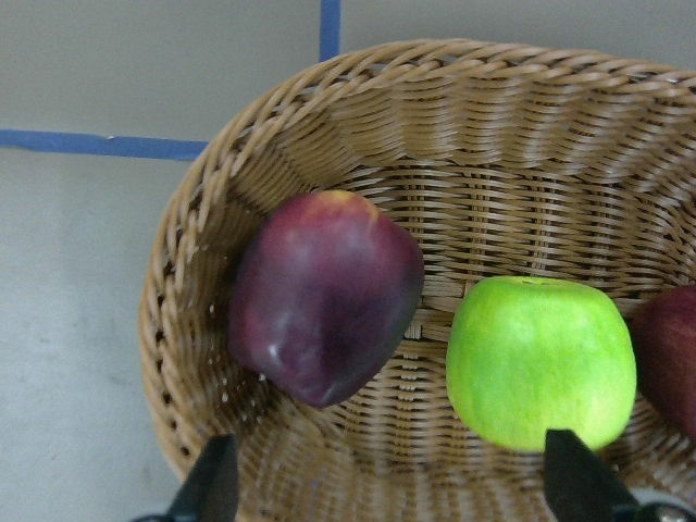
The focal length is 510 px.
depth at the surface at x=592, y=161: 25.7cm
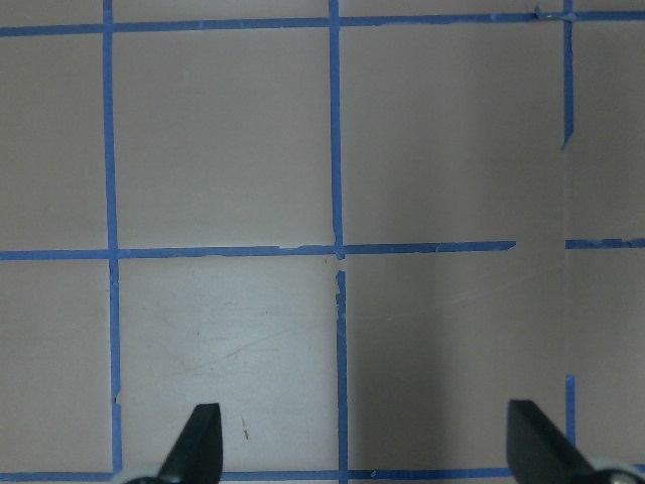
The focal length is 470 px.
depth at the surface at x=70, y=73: 49.0cm
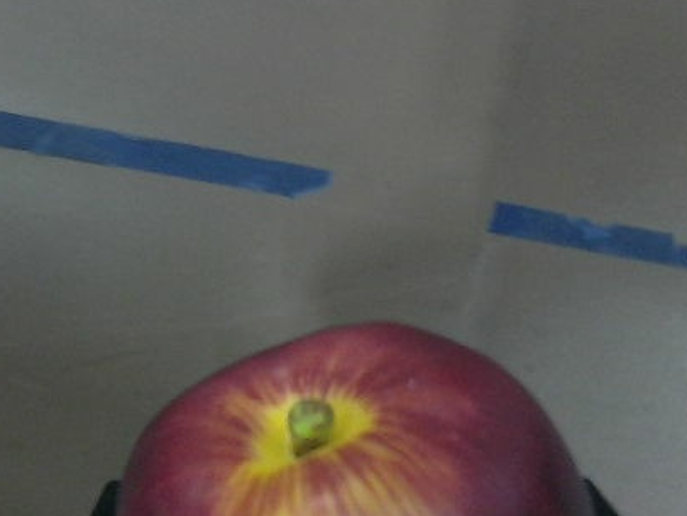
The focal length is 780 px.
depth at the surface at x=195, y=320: 23.0cm
